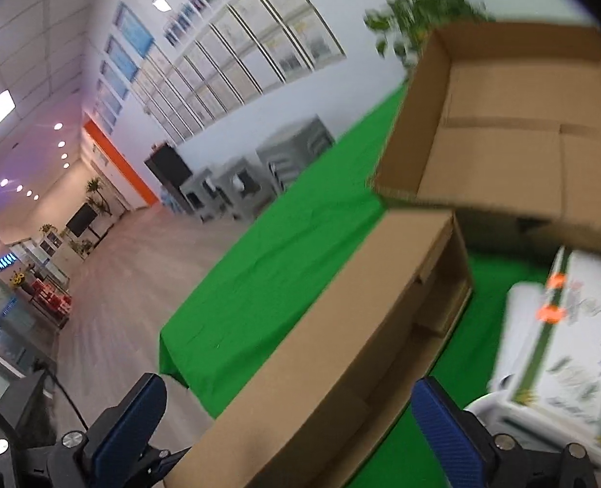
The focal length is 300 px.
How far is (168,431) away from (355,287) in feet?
4.490

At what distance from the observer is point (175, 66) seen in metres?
1.867

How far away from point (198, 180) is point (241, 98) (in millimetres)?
1017

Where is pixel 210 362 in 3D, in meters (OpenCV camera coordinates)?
(-0.118, 0.155, 0.356)

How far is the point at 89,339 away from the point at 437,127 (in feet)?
10.920

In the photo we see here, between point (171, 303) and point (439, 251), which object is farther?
point (171, 303)

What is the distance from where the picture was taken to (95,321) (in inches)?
104.16

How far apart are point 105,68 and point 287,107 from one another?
2.431 meters

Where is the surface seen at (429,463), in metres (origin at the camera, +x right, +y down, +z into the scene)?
(0.096, 0.151, 0.154)

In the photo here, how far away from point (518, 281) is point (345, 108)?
1.477 m

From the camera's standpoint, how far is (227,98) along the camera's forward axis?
1.898 meters

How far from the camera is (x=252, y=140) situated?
6.950 feet

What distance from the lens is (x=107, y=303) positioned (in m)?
2.771

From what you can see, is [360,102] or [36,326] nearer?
[360,102]

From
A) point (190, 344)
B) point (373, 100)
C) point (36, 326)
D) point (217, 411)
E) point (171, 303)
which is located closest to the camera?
point (217, 411)

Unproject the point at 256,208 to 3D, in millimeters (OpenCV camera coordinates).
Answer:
(-339, -278, 2282)

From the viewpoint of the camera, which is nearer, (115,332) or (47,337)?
(115,332)

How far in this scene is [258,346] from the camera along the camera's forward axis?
1.083 feet

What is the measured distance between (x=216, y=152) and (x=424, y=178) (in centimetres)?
247.0

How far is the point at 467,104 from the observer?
338 mm

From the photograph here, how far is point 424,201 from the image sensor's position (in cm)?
25.4

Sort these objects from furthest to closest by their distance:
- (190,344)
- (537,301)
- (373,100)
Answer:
(373,100), (190,344), (537,301)

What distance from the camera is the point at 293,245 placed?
0.460m
